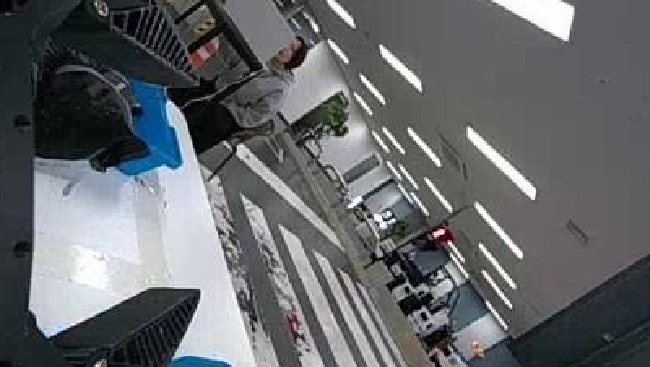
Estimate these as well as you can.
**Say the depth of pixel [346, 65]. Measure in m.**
Roughly 7.852 m from the viewpoint.

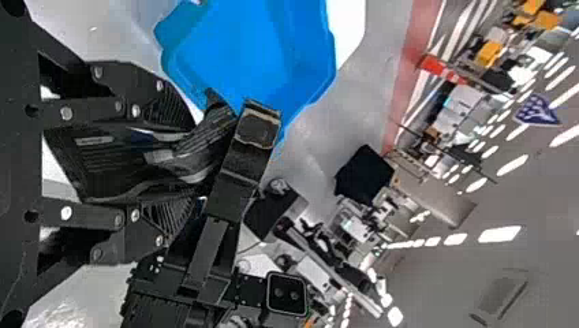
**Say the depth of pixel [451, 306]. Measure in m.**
Roughly 4.172 m from the viewpoint.

